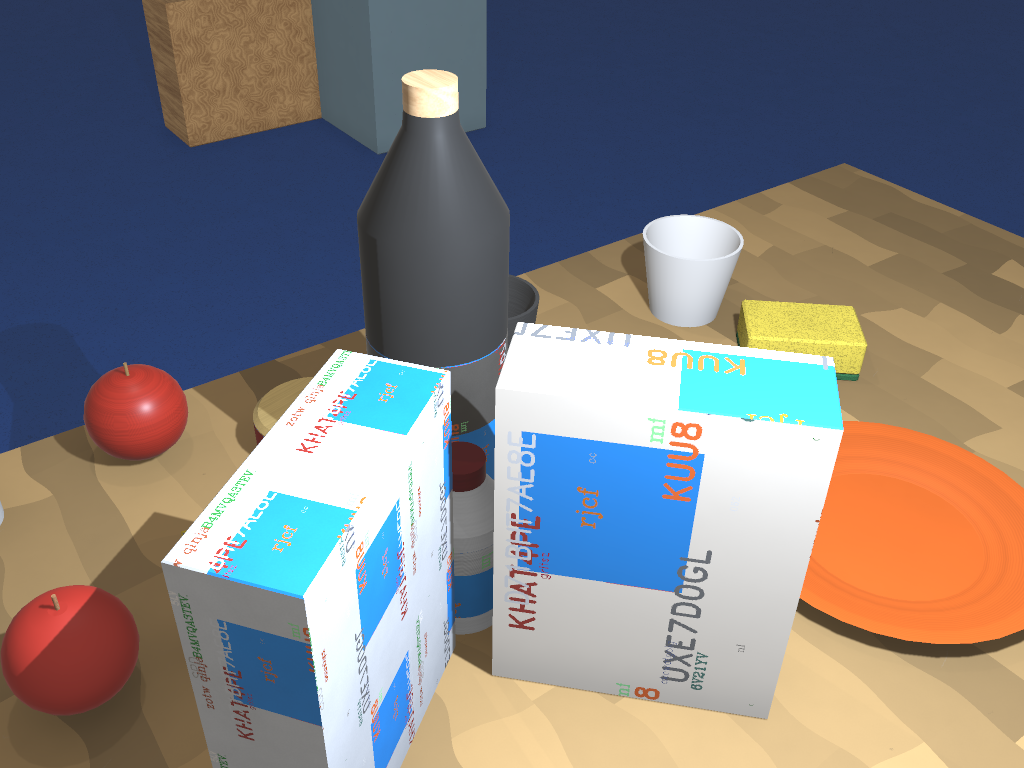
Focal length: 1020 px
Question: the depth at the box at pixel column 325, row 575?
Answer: about 39.7 centimetres

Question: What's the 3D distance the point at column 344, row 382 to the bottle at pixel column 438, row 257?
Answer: about 10.0 centimetres

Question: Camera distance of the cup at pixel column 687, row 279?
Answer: about 89.0 centimetres

